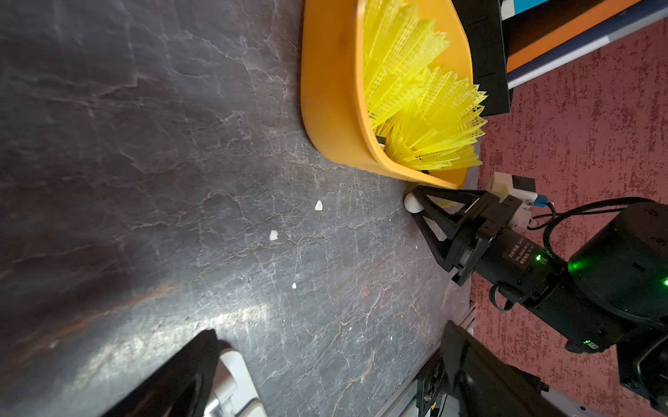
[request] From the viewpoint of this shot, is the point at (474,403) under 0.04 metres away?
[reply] no
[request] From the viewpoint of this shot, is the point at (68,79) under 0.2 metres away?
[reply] yes
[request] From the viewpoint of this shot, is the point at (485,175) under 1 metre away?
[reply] yes
